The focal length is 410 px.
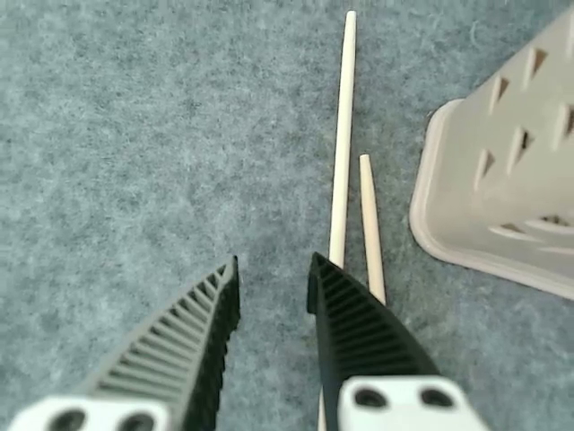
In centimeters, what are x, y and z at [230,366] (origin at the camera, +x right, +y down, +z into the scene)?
(-1.9, 5.8, 15.5)

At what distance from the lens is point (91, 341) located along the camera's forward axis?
15.4 cm

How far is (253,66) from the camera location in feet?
0.583

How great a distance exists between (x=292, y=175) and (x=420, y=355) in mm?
98

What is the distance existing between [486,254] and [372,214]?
4.7 cm

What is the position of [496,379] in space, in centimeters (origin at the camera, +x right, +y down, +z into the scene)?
(8.9, 6.9, 16.9)

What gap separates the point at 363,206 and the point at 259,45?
84mm

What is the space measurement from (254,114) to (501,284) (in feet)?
0.416

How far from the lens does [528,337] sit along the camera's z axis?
6.78 inches

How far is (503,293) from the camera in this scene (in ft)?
0.565

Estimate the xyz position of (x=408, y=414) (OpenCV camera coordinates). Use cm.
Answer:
(2.2, 3.5, 7.1)

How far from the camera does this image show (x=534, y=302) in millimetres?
173

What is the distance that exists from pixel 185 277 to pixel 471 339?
0.120 metres

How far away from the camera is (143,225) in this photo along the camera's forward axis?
0.161 meters

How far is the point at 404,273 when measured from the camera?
6.73 inches

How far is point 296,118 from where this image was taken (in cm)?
17.6

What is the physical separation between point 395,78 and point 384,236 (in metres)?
0.073

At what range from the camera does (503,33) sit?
195mm
